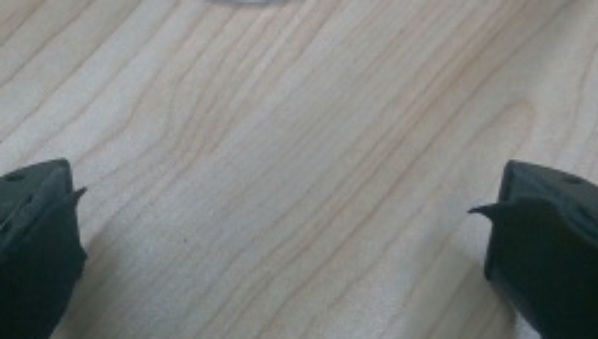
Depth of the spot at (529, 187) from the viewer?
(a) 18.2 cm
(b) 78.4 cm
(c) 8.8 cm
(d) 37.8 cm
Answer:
c
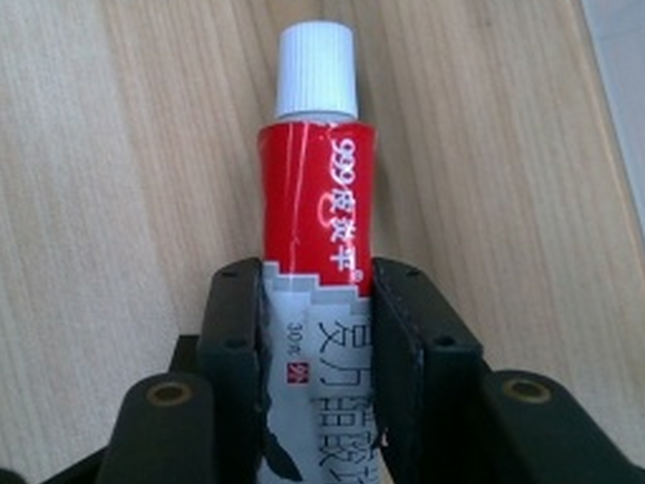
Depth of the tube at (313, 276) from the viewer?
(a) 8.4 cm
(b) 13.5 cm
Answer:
a
